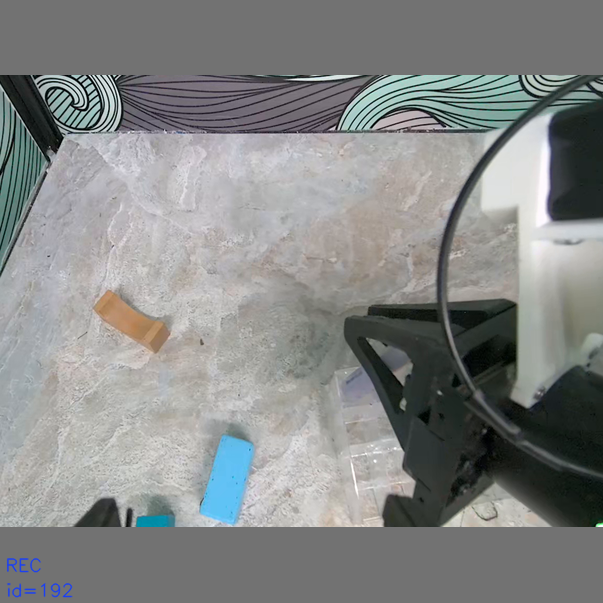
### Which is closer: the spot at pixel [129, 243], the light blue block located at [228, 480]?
The light blue block located at [228, 480] is closer to the camera.

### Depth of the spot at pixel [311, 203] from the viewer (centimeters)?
It's 45.3 cm away.

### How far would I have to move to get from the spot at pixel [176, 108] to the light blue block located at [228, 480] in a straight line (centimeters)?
Just about 47.4 cm.

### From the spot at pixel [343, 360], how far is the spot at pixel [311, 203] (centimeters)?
About 20.0 cm, straight-line.

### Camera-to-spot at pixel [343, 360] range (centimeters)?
35.2 cm, roughly.

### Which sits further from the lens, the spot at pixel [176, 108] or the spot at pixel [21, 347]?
the spot at pixel [176, 108]

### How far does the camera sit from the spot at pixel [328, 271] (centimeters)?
40.3 cm or so.

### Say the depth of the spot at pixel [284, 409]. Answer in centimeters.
Roughly 32.4 cm.

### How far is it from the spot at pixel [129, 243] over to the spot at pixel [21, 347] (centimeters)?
Best guess: 15.5 cm.

